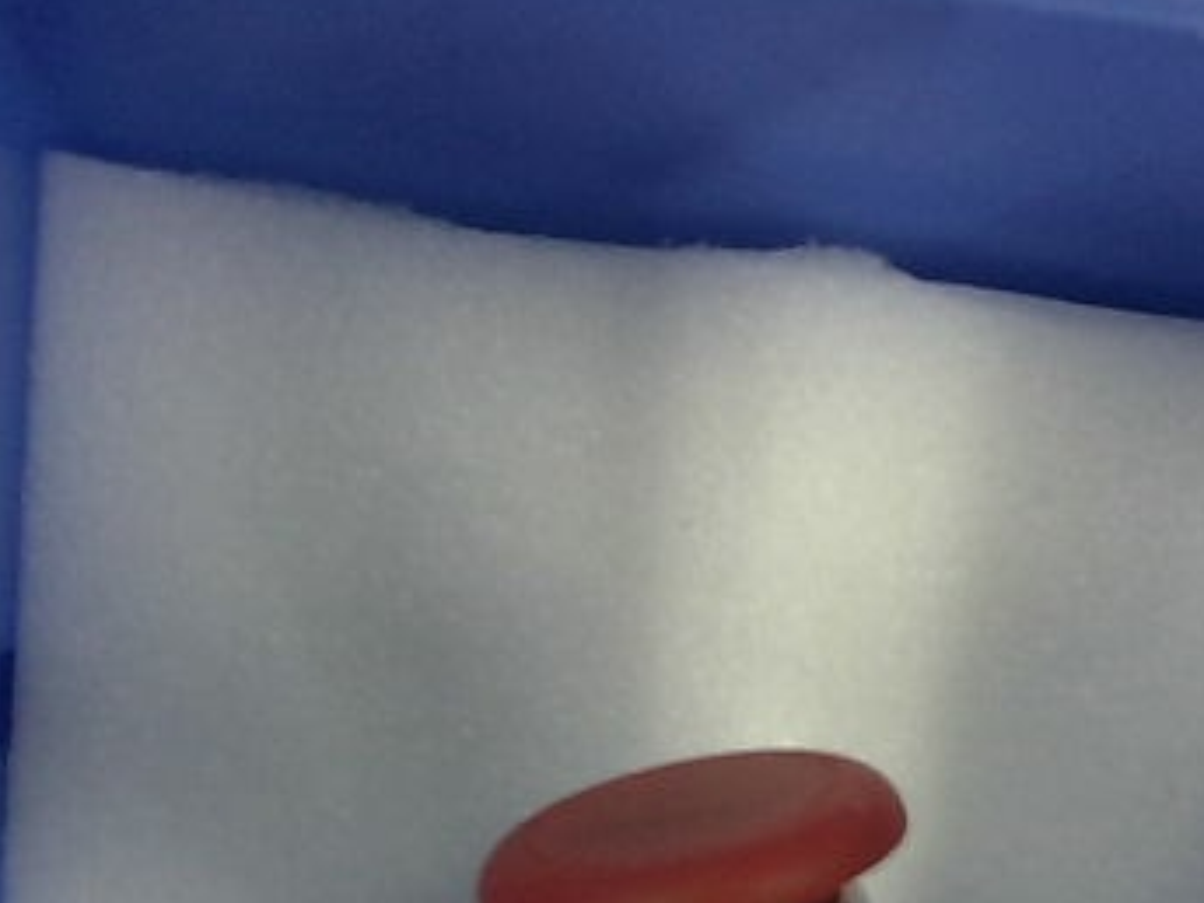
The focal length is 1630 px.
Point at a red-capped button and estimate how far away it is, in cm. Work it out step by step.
Location: (659, 873)
Endpoints: (482, 894), (899, 842)
Span in pixels = √((899 − 482)² + (894 − 842)²) = 420 px
Actual span ≈ 3.6 cm
Distance from the camera = focal length × actual span / span in pixels = 1630 × 3.6 / 420 = 14.0 cm
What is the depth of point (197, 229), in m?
0.171
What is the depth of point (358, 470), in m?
0.177
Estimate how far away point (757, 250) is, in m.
0.181
